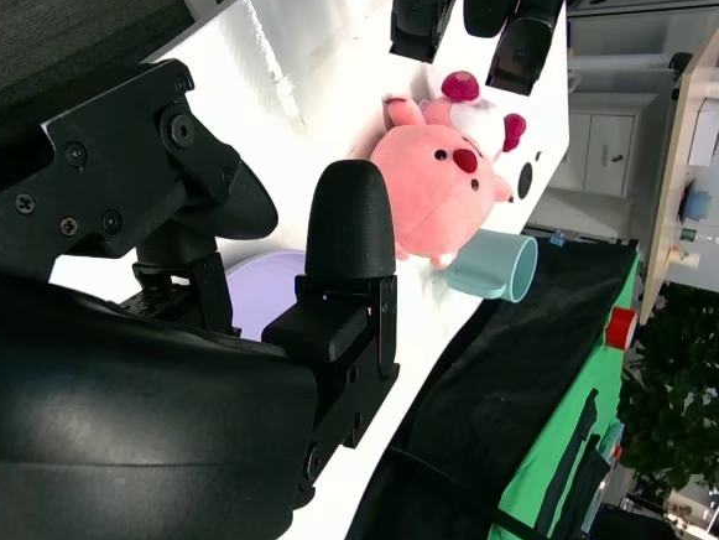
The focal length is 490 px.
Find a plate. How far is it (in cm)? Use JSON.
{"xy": [262, 291], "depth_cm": 37.6}
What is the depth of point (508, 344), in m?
1.077
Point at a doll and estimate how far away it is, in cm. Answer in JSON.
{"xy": [434, 190], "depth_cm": 41.4}
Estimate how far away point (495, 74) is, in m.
0.302
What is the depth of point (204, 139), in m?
0.099
